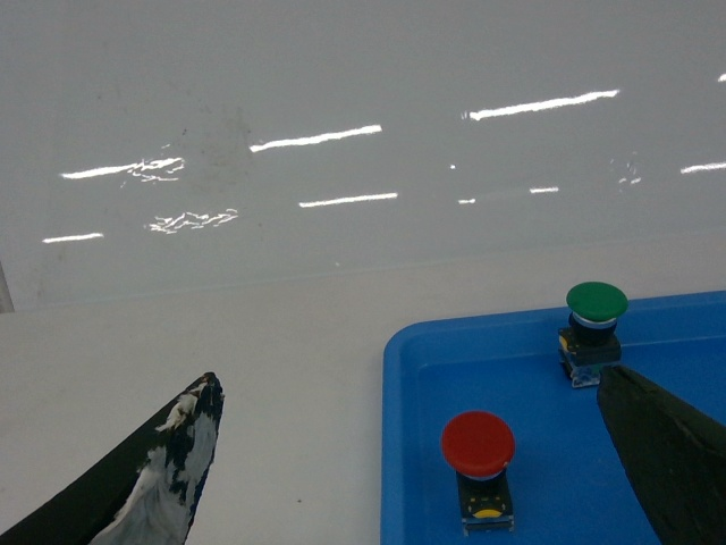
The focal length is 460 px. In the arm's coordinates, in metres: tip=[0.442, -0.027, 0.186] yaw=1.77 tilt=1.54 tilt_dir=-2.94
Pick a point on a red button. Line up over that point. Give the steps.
Red button: pixel (478, 439)
Spot straight below the gripper: below the picture
Error right in the picture ≈ 0.026 m
Error up in the picture ≈ 0.083 m
Picture right, in the arm's axes = (cos(yaw), sin(yaw)) = (cos(1.77), sin(1.77)) = (-0.198, 0.980)
Picture up, in the arm's axes = (-sin(yaw), cos(yaw)) = (-0.980, -0.198)
Move = error right × picture right + error up × picture up = 0.026 × (-0.198, 0.980) + 0.083 × (-0.980, -0.198) = (-0.086, 0.009) m
Goal = tip + move = (0.442, -0.027) + (-0.086, 0.009) = (0.356, -0.018) m
Length of the move = √((-0.086)² + 0.009²) = 0.086 m
Lined up to begin with (within 0.02 m)? 0.086 ≥ 0.02, so no
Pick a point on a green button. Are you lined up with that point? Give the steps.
Green button: pixel (598, 301)
Spot straight below the gripper: below the picture
Error right in the picture ≈ 0.127 m
Error up in the picture ≈ 0.179 m
Picture right, in the arm's axes = (cos(yaw), sin(yaw)) = (cos(1.77), sin(1.77)) = (-0.198, 0.980)
Picture up, in the arm's axes = (-sin(yaw), cos(yaw)) = (-0.980, -0.198)
Move = error right × picture right + error up × picture up = 0.127 × (-0.198, 0.980) + 0.179 × (-0.980, -0.198) = (-0.201, 0.089) m
Goal = tip + move = (0.442, -0.027) + (-0.201, 0.089) = (0.241, 0.062) m
Length of the move = √((-0.201)² + 0.089²) = 0.220 m
Lined up (within 0.02 m)? 0.220 ≥ 0.02, so no
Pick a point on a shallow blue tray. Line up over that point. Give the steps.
Shallow blue tray: pixel (447, 368)
Spot straight below the gripper: below the picture
Error right in the picture ≈ 0.023 m
Error up in the picture ≈ 0.209 m
Picture right, in the arm's axes = (cos(yaw), sin(yaw)) = (cos(1.77), sin(1.77)) = (-0.198, 0.980)
Picture up, in the arm's axes = (-sin(yaw), cos(yaw)) = (-0.980, -0.198)
Move = error right × picture right + error up × picture up = 0.023 × (-0.198, 0.980) + 0.209 × (-0.980, -0.198) = (-0.209, -0.019) m
Goal = tip + move = (0.442, -0.027) + (-0.209, -0.019) = (0.233, -0.046) m
Length of the move = √((-0.209)² + (-0.019)²) = 0.210 m
Lined up to begin with (within 0.02 m)? 0.210 ≥ 0.02, so no
